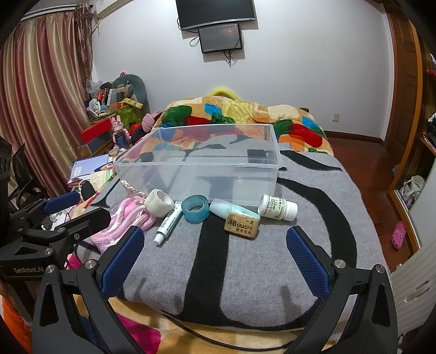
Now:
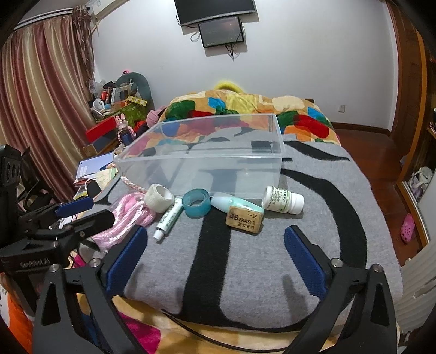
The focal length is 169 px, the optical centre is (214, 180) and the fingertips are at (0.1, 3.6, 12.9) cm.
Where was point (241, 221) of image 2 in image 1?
[239, 227]
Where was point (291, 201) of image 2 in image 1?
[286, 208]
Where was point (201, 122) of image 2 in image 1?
[197, 129]
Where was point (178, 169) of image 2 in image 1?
[176, 175]
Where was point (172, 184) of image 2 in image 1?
[170, 190]
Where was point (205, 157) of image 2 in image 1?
[203, 165]
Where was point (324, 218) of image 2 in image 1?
[316, 225]
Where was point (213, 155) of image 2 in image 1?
[211, 163]
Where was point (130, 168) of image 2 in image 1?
[128, 172]
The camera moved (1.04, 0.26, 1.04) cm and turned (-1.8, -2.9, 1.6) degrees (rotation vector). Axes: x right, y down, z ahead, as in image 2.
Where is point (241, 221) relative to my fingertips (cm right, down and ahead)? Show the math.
Same point in image 1: (239, 227)
Lens distortion: small
Corrected for the turn = (239, 227) rotated by (1.8, 2.9, -1.6) degrees = (249, 221)
Shift in x = 249 - 241 = 8 px, too small to triangulate
Depth: about 18.6 cm
Right of the camera: about 3.1 cm
Down from the camera: about 4.7 cm
Offset = (right, down, depth) - fingertips = (3.1, 4.7, 18.6) - (0.1, 3.6, 12.9) = (3.0, 1.1, 5.7) cm
Between the fingers? no
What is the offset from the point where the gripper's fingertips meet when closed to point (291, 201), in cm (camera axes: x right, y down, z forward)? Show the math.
Same point in image 1: (286, 208)
Lens distortion: small
Corrected for the turn = (286, 208) rotated by (1.8, 2.9, -1.6) degrees = (297, 201)
Shift in x = 297 - 291 = 6 px, too small to triangulate
Depth: about 18.2 cm
Right of the camera: about 9.1 cm
Down from the camera: about 2.4 cm
Offset = (right, down, depth) - fingertips = (9.1, 2.4, 18.2) - (0.1, 3.6, 12.9) = (9.0, -1.2, 5.3) cm
Between the fingers? no
